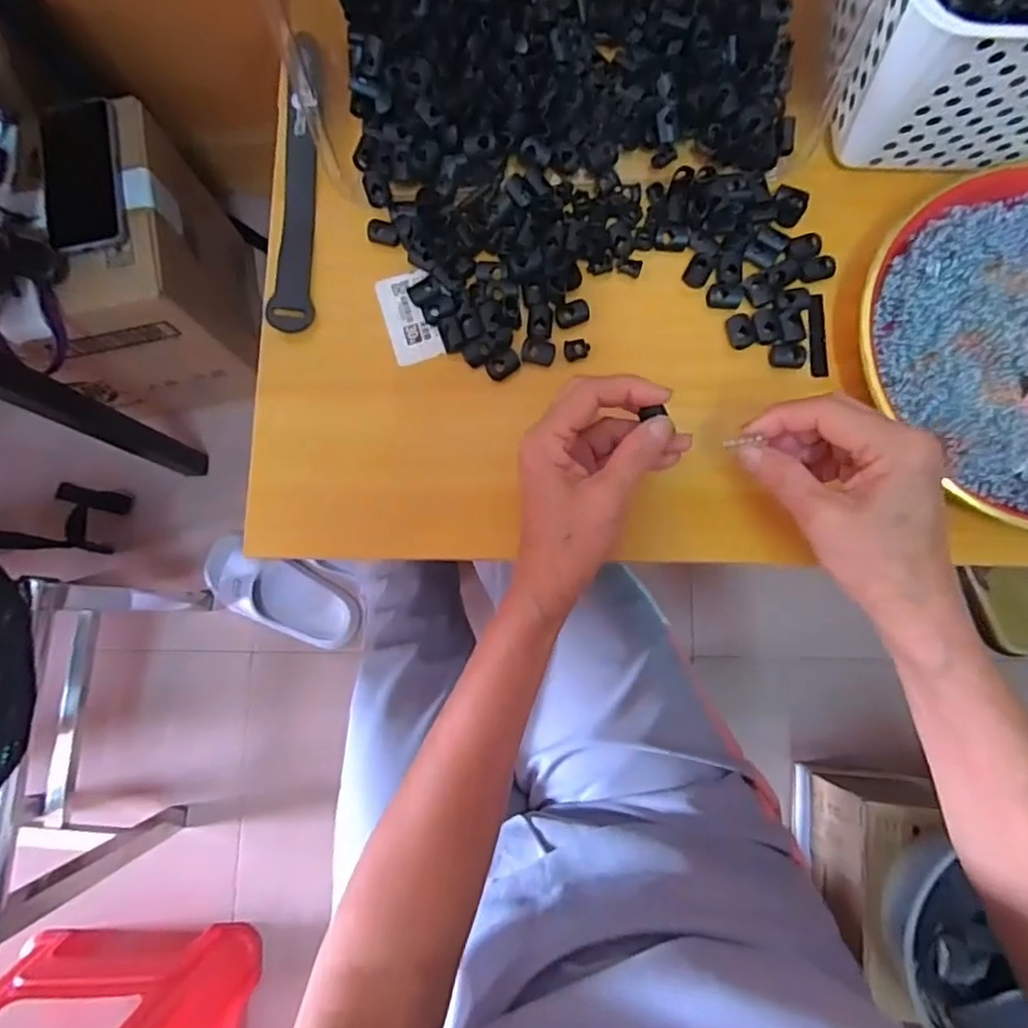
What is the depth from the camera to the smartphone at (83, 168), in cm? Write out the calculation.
Edges: (76, 103), (90, 251)
True size across the view: about 15.3 cm
Size in the image = sqrt((90 - 76)^2 + (251 - 103)^2) = 149 px
Focal length: about 620 px
Depth = focal length * true size / size in the image = 620 * 15.3 / 149 = 63.7 cm
